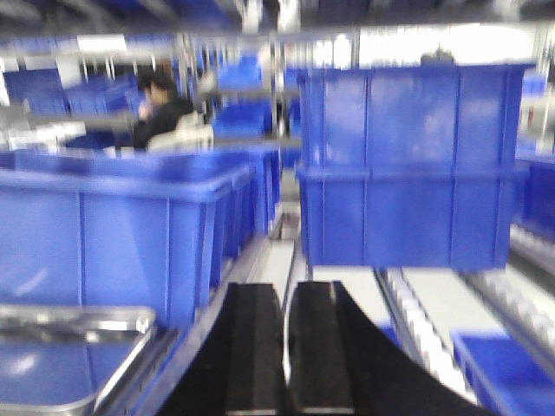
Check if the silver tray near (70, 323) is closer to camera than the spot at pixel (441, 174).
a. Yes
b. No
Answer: a
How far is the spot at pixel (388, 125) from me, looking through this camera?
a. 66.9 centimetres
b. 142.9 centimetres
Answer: a
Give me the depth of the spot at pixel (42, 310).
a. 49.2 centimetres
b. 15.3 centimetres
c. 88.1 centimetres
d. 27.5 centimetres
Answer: a
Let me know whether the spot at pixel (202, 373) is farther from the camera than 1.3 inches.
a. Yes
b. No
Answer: a
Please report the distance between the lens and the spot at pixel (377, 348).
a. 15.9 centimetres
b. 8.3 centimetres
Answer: b
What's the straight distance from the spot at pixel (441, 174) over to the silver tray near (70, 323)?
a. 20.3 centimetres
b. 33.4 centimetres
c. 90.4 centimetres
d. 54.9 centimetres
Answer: d
